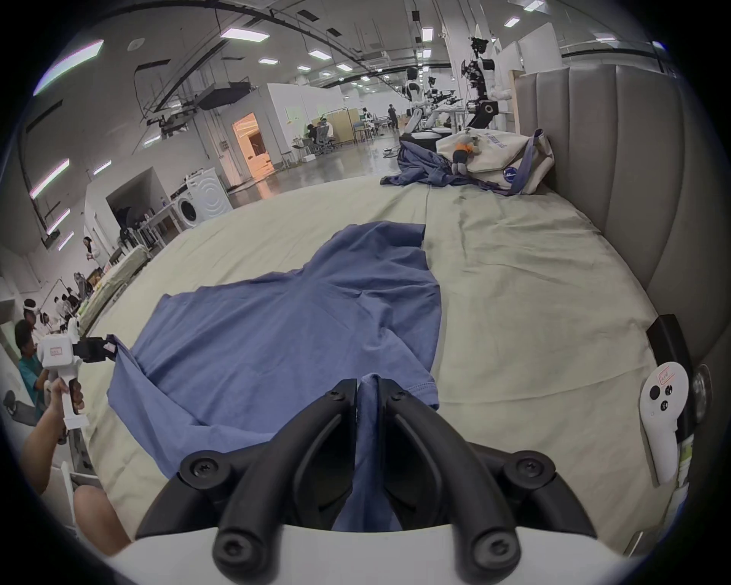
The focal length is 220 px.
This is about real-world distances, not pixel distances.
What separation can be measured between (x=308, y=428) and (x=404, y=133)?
4132 mm

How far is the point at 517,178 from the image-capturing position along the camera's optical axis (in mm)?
388

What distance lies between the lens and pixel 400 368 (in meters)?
0.168

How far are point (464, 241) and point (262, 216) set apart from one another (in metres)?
0.655

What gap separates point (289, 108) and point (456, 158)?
23.033 feet

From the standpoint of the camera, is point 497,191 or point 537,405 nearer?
point 537,405

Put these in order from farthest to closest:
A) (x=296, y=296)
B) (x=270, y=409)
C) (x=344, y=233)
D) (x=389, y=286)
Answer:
(x=344, y=233)
(x=296, y=296)
(x=389, y=286)
(x=270, y=409)

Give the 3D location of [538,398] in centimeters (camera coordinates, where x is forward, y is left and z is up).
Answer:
(13.1, -14.7, -9.0)

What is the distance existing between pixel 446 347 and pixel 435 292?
0.065 meters

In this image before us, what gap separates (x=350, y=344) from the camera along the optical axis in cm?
20.8

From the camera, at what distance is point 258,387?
7.59 inches

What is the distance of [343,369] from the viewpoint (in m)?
0.189

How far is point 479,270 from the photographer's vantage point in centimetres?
25.5

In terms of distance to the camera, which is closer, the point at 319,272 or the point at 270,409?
the point at 270,409

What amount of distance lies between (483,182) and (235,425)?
0.682 metres

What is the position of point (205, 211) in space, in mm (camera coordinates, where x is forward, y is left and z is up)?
(2298, 2190, 1115)

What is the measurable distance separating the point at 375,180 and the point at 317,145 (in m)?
6.343

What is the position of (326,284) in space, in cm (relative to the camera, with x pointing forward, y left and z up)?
(28.1, 5.0, 1.1)

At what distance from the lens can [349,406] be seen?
0.084m

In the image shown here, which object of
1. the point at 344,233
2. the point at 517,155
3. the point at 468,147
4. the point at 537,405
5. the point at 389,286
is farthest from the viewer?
the point at 468,147

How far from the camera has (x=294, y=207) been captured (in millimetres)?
637

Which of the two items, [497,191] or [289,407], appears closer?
[289,407]

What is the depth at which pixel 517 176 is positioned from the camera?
38.8 cm
